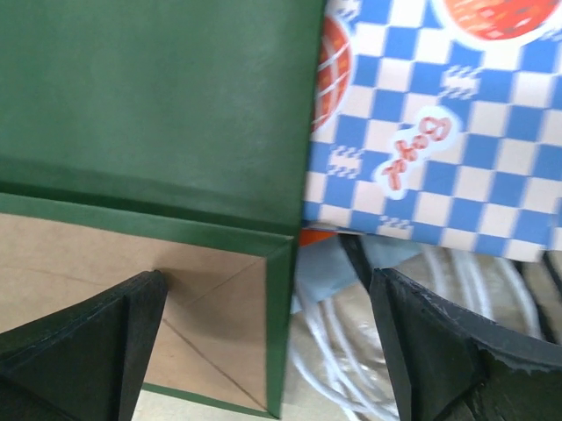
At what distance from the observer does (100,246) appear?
16.1cm

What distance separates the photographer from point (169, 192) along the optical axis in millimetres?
155

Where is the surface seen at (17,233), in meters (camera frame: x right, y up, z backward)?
(-0.117, -0.010, -0.168)

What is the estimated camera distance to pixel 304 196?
0.145m

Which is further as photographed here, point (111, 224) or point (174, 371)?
point (174, 371)

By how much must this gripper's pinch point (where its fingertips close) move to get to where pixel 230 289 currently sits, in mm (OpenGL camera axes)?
(-16, -6, -8)

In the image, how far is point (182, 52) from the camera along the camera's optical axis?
5.82 inches

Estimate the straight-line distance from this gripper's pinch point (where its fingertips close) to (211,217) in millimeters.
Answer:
34

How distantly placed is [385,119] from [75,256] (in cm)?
14.1

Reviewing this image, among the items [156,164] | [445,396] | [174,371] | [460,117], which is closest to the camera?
[445,396]

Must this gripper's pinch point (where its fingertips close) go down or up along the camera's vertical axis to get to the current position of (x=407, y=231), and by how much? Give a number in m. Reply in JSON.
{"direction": "up", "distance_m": 0.019}

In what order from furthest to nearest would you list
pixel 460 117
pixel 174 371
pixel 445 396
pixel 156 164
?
pixel 174 371
pixel 156 164
pixel 460 117
pixel 445 396

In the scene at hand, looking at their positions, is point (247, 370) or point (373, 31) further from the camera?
point (247, 370)

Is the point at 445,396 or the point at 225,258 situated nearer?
the point at 445,396

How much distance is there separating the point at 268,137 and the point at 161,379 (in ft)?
0.429

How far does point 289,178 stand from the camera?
0.145 m

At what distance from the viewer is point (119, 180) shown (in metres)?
0.157

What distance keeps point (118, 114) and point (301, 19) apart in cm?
8.2

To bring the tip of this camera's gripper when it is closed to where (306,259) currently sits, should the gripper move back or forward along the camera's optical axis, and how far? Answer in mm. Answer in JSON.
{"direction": "forward", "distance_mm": 27}

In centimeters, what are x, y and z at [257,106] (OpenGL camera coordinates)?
(-0.9, 4.0, -14.5)

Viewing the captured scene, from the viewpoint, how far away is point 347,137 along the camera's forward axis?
0.459ft

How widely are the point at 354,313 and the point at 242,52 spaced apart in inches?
5.02

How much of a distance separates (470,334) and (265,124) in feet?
0.326

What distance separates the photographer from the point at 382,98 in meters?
0.137

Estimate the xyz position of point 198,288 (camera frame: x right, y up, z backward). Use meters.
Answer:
(-0.035, -0.033, -0.159)

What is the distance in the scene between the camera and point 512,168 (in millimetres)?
129

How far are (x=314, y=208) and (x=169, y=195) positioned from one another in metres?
0.059
